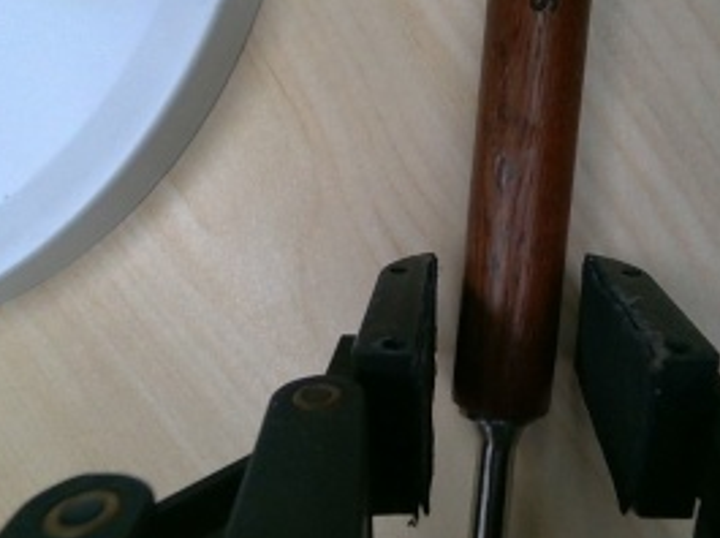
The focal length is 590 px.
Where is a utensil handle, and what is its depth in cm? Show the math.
Pixel: (525, 177)
Endpoints: (474, 169), (571, 178)
Size in the image = sqrt((571 - 474)**2 + (178 - 169)**2) = 97 px
Actual size ~ 1.4 cm
Distance from the camera = focal length * actual size / size in the image = 590 * 1.4 / 97 = 8.5 cm
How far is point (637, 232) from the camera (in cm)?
11.5
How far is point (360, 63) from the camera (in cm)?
11.8
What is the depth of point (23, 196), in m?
0.112
